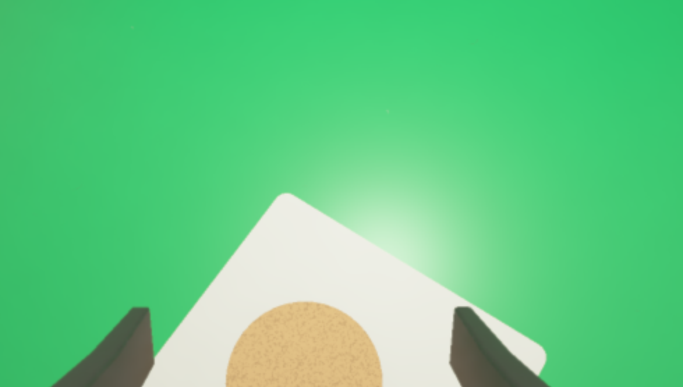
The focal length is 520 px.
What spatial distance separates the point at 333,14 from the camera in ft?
1.412

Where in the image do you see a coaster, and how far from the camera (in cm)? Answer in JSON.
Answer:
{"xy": [304, 383], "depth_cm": 30.4}

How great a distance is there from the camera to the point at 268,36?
42.2cm

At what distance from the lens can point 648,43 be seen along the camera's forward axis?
411 millimetres

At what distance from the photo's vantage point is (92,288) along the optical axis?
33.5 cm

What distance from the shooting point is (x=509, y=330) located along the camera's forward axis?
1.054ft

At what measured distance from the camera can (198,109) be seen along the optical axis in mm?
395

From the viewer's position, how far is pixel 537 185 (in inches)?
14.30
